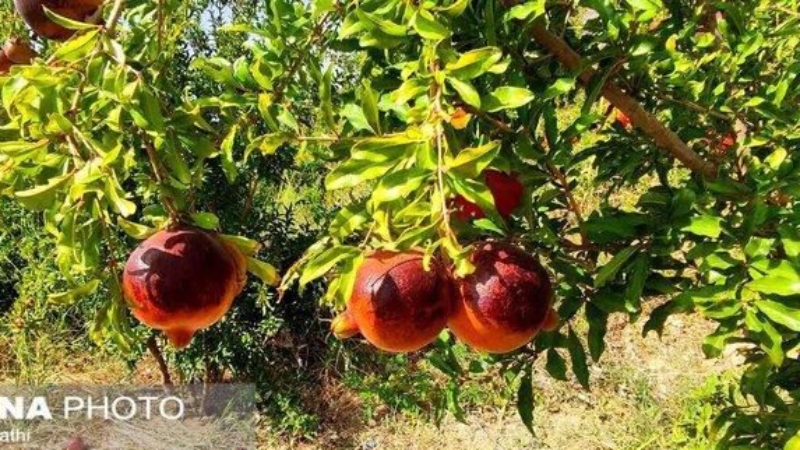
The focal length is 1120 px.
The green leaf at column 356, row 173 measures 17 mm across.
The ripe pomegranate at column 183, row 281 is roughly 89 mm across.
